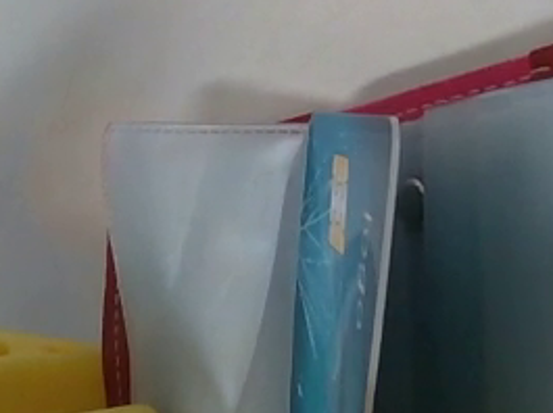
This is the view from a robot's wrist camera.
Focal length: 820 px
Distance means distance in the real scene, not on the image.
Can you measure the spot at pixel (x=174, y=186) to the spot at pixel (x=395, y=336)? About 1.7in
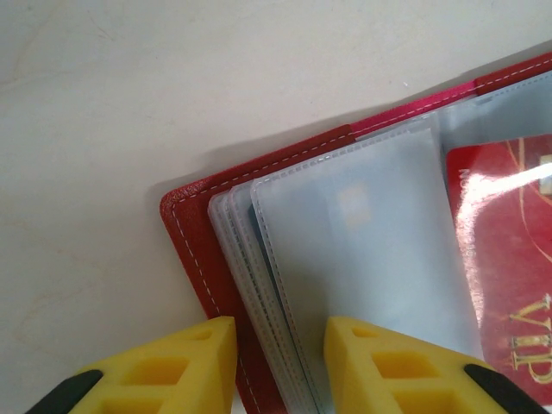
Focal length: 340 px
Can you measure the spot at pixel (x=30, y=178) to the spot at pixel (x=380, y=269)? About 3.7in
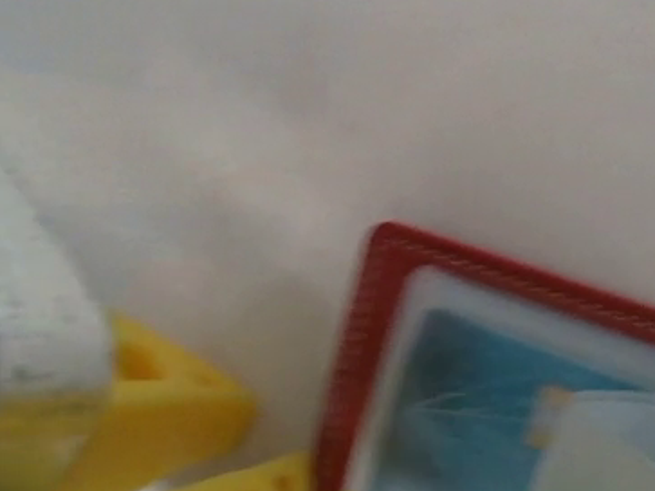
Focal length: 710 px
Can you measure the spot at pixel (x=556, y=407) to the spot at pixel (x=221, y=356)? About 3.1in
